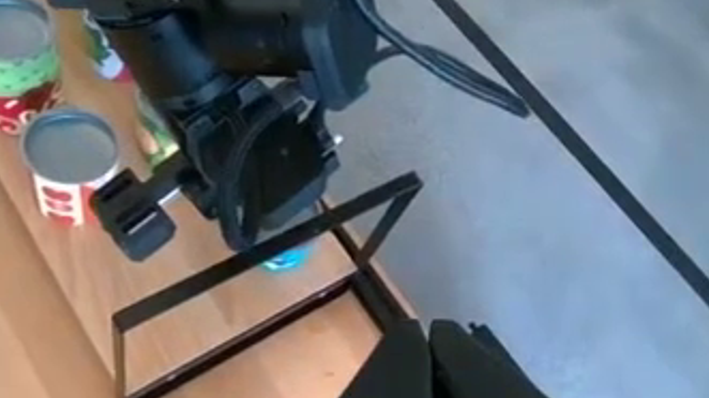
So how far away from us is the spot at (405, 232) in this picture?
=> approx. 1.71 m
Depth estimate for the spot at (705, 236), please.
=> approx. 2.00 m
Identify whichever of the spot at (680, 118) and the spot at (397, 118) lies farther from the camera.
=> the spot at (680, 118)
